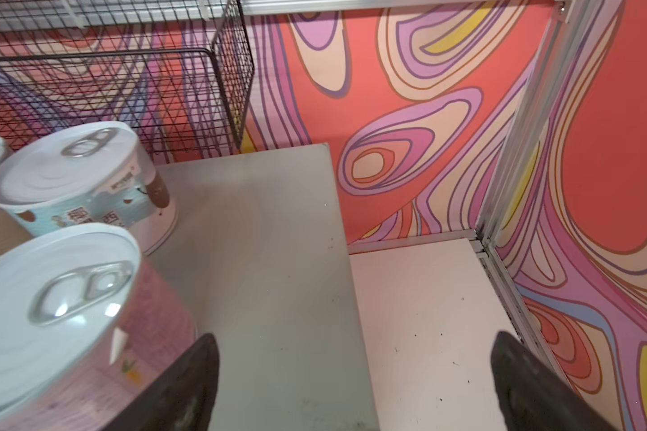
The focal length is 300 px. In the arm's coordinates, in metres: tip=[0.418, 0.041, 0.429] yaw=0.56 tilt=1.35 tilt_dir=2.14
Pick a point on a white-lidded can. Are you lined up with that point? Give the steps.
White-lidded can: at (78, 176)
Going straight down, the gripper lands at: (351, 417)
Gap right in the image ≈ -0.153 m
Gap up in the image ≈ 0.093 m
Image right, in the arm's axes = (cos(yaw), sin(yaw)) = (cos(0.56), sin(0.56)) = (0.847, 0.531)
Image up, in the arm's axes = (-sin(yaw), cos(yaw)) = (-0.531, 0.847)
Move = gap right × image right + gap up × image up = -0.153 × (0.847, 0.531) + 0.093 × (-0.531, 0.847) = (-0.179, -0.002) m
Target = tip + move = (0.418, 0.041) + (-0.179, -0.002) = (0.239, 0.039) m
Distance to move = √((-0.179)² + (-0.002)²) = 0.179 m
Lined up (within 0.02 m)? 0.179 ≥ 0.02, so no
